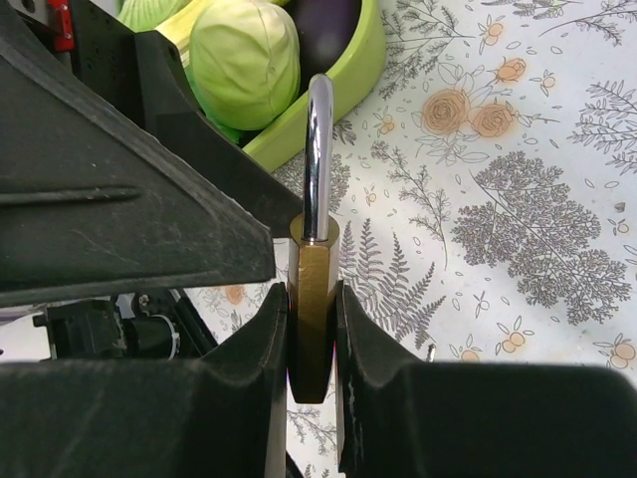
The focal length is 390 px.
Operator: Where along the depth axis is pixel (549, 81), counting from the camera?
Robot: 280 millimetres
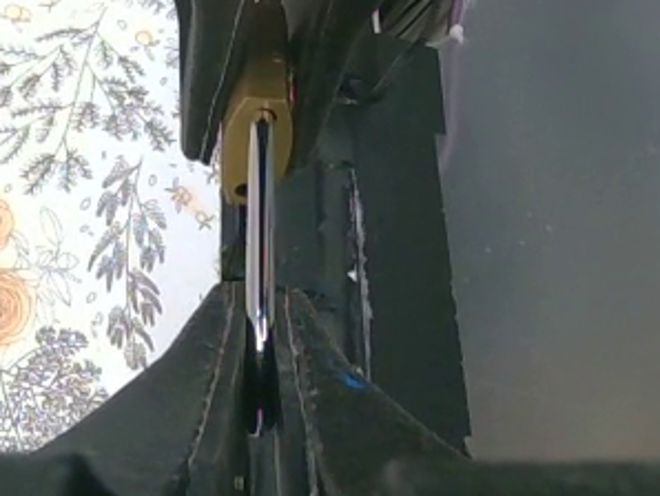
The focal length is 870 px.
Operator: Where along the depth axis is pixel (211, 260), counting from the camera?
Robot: 427 millimetres
